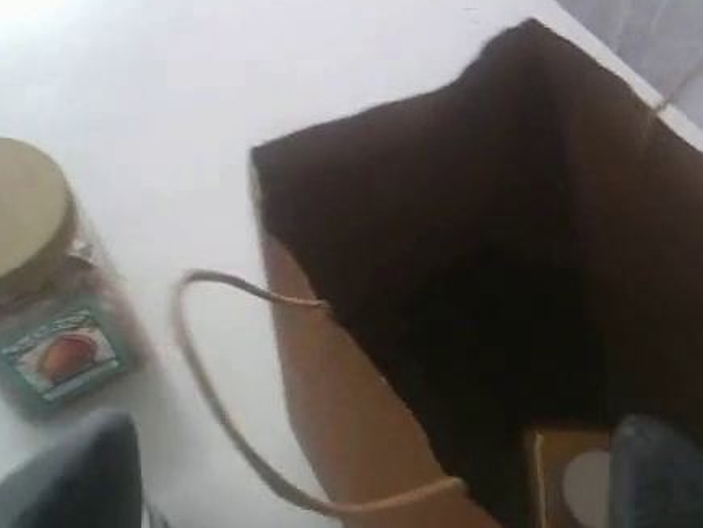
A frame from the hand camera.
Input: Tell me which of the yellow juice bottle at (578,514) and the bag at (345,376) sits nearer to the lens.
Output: the bag
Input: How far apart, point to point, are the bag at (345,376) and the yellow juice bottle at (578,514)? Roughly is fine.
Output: 14 centimetres
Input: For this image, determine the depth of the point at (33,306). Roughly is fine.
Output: 42 centimetres
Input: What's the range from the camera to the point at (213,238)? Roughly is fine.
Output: 60 centimetres
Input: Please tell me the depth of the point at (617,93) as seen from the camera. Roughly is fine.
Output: 33 centimetres
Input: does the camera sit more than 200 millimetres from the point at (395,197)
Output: yes
